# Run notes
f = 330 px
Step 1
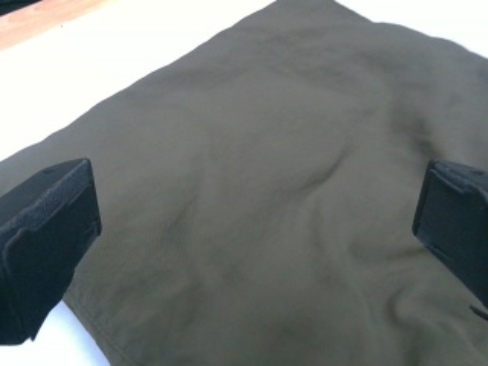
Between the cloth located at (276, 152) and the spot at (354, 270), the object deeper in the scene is the cloth located at (276, 152).
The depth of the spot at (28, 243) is 6.0 cm.
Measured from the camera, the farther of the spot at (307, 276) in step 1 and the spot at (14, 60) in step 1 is the spot at (14, 60) in step 1.
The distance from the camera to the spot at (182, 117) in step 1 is 18.8 cm.
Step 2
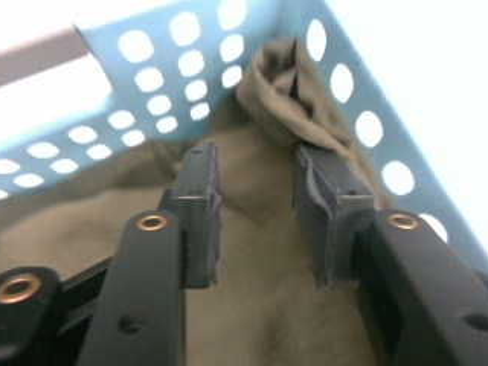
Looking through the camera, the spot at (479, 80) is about 18.8 cm away.
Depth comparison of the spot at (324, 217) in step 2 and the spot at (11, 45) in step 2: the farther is the spot at (11, 45) in step 2.
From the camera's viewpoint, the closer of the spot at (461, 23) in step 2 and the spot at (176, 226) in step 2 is the spot at (176, 226) in step 2.
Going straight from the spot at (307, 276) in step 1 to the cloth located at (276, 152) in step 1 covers 6.6 cm.
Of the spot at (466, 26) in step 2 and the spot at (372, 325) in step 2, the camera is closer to the spot at (372, 325) in step 2.
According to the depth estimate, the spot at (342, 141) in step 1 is 18.2 cm from the camera.
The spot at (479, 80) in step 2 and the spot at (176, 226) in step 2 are 19.8 cm apart.
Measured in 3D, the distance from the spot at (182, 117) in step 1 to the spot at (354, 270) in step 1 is 12.1 cm.
